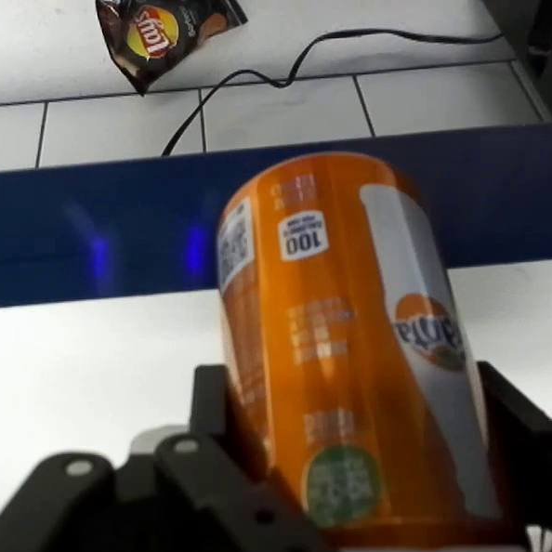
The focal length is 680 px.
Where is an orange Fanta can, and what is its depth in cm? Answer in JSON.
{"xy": [329, 307], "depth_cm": 14.0}
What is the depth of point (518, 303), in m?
0.238
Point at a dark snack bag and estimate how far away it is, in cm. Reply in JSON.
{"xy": [166, 42], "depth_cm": 79.5}
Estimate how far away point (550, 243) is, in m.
0.227
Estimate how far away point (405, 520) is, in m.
0.114
